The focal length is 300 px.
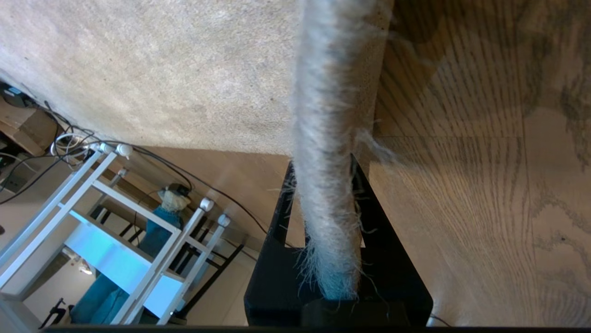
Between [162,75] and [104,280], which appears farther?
[104,280]

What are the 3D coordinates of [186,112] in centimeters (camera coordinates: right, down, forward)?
(-18.6, -9.1, 49.9)

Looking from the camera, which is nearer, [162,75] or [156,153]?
[162,75]

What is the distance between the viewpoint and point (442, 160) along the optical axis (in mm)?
336

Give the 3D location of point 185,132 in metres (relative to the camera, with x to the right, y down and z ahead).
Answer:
(-0.221, -0.065, 0.586)

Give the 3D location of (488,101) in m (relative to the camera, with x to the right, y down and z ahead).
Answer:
(0.163, -0.053, 0.246)

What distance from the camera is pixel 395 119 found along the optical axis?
31.4cm

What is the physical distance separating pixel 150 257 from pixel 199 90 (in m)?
0.938

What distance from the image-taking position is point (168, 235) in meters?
1.203

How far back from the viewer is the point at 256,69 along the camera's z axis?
1.046 feet

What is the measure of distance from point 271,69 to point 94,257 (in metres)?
1.271

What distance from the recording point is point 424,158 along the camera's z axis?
34.8 cm

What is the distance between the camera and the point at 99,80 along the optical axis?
56.3cm

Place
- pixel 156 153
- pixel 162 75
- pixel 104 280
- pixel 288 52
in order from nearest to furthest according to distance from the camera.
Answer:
pixel 288 52 → pixel 162 75 → pixel 156 153 → pixel 104 280

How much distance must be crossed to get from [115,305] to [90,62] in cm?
94.9

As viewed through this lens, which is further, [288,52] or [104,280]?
[104,280]

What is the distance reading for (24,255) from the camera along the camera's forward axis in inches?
32.50

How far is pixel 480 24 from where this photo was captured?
0.654 feet

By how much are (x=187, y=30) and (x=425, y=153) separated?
0.297 metres

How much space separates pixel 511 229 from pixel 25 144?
4.860ft

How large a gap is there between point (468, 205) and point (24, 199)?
170.5cm

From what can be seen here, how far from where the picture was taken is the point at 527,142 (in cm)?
26.3

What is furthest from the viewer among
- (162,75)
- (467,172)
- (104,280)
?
(104,280)
